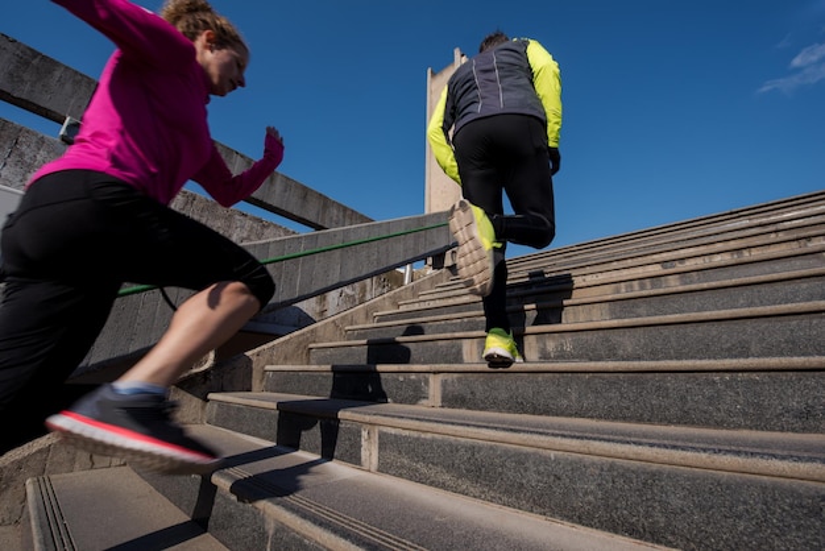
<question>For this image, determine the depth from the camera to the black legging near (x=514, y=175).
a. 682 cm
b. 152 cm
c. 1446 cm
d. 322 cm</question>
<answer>b.</answer>
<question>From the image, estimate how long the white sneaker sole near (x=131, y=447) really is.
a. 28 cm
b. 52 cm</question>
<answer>a.</answer>
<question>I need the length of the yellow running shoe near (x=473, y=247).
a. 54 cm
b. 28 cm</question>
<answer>b.</answer>
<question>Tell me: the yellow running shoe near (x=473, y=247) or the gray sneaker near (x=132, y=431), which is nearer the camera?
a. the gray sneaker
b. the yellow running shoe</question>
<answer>a.</answer>
